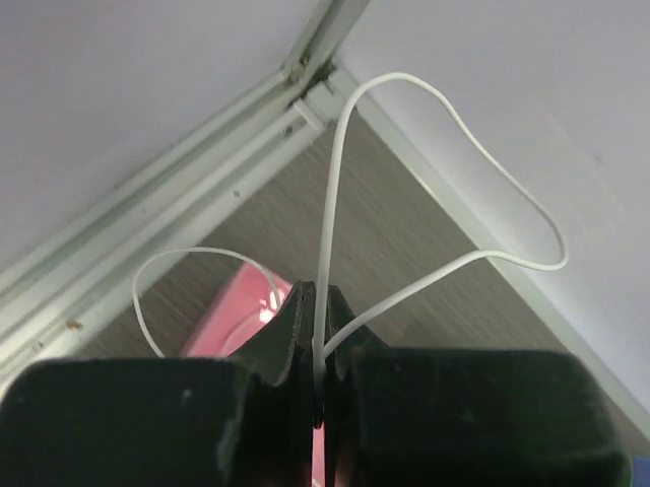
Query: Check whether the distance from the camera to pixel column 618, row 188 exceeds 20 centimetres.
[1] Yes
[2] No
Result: 1
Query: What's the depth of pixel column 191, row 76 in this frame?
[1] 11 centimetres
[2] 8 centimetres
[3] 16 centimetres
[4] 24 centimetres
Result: 4
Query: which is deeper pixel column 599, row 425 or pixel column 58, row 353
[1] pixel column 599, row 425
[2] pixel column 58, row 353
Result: 2
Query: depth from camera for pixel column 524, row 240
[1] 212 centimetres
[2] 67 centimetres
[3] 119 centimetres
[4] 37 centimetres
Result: 4
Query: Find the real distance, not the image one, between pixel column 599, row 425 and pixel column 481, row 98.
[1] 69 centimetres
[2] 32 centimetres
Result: 2
